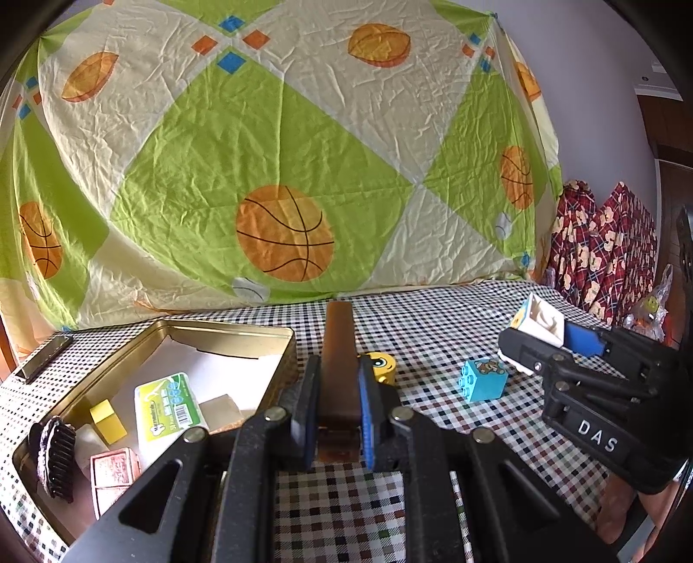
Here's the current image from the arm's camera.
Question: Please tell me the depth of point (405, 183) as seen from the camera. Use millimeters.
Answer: 423 mm

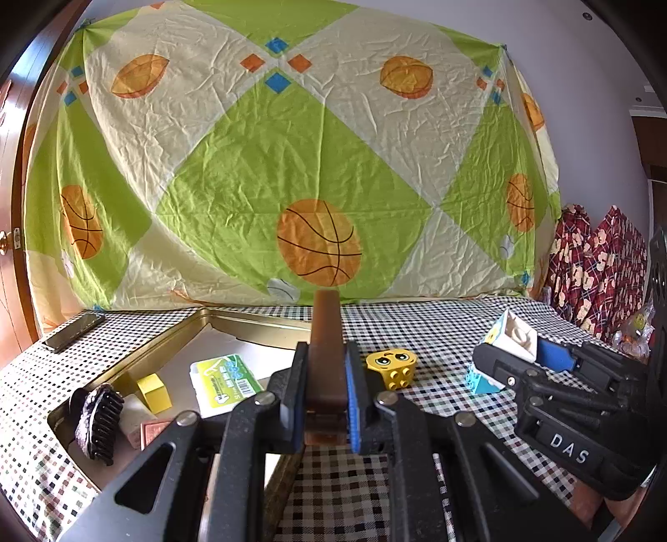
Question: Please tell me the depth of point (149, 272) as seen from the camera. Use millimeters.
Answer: 408 mm

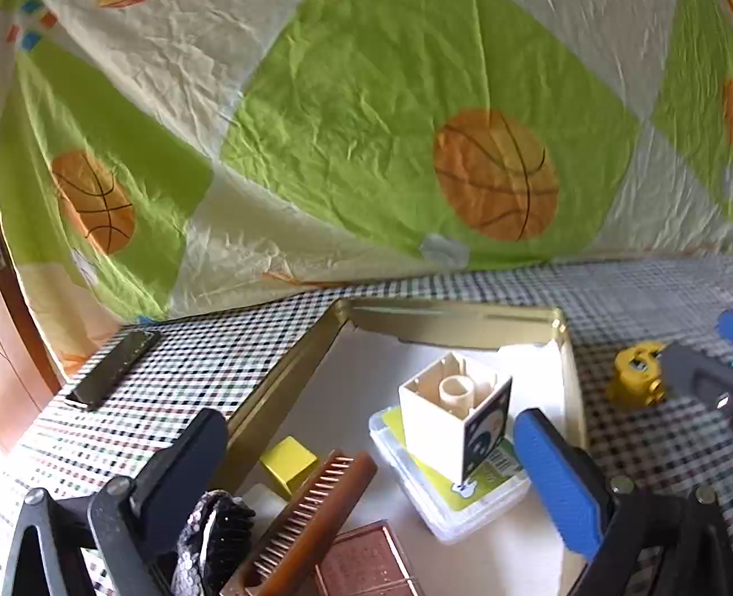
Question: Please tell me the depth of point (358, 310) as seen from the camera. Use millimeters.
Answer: 312 mm

